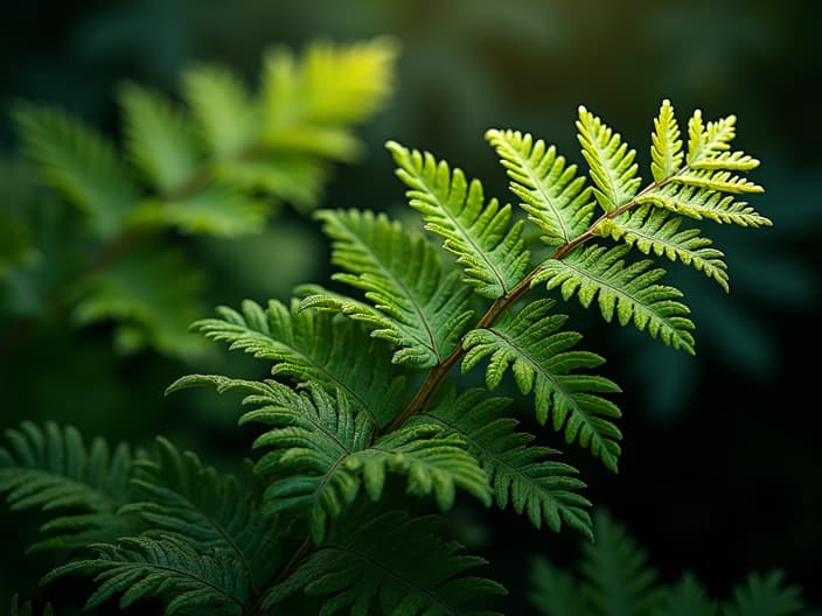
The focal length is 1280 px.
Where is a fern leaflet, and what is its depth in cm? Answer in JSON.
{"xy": [390, 569], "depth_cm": 32.5}
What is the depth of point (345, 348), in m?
0.346
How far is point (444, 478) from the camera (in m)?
0.289
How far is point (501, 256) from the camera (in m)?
0.337
